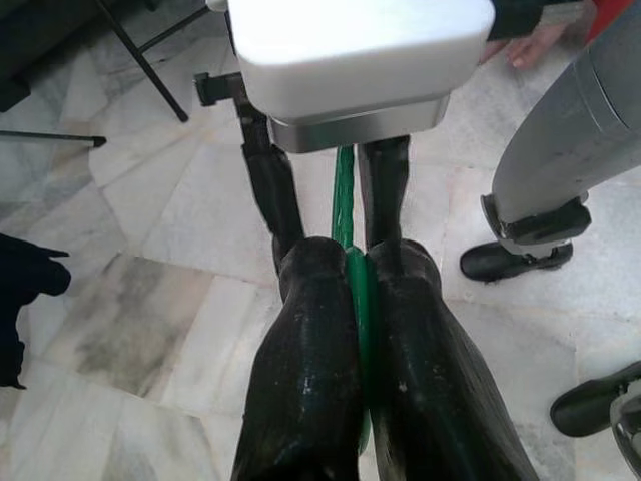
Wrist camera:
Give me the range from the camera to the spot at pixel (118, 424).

Looks like 90.0 centimetres.

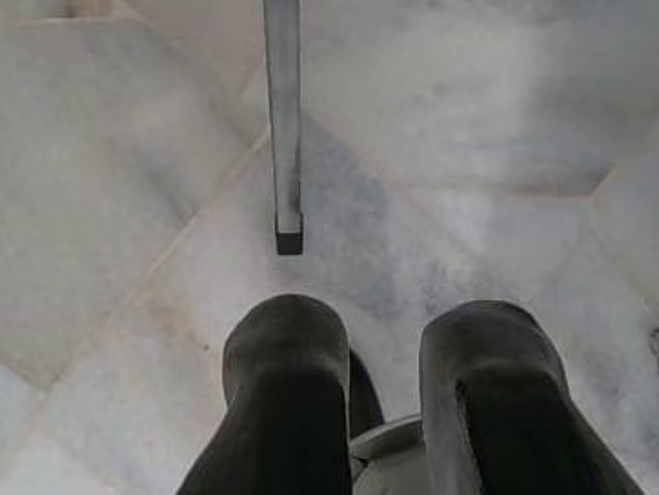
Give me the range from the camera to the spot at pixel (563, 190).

Looks like 63.0 centimetres.

